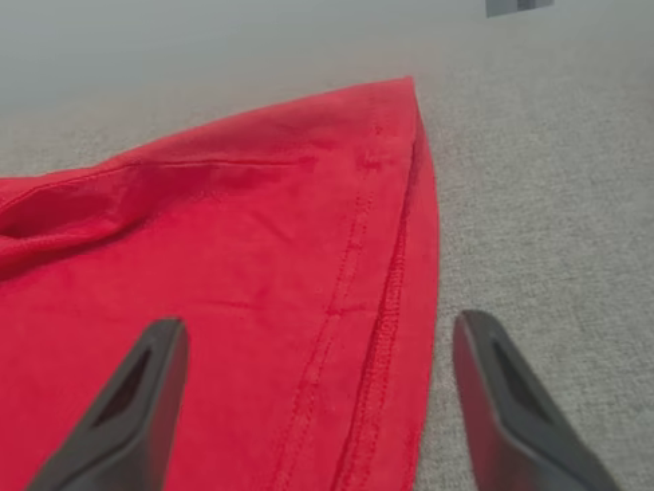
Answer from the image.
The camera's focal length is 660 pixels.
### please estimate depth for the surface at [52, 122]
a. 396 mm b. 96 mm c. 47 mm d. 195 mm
a.

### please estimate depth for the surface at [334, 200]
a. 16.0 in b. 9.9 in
b.

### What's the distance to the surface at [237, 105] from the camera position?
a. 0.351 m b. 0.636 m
a.

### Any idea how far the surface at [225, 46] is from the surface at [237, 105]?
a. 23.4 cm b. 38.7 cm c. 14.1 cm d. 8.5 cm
b.

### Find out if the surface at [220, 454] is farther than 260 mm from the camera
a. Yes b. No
b.

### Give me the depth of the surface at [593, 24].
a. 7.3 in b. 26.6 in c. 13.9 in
c.

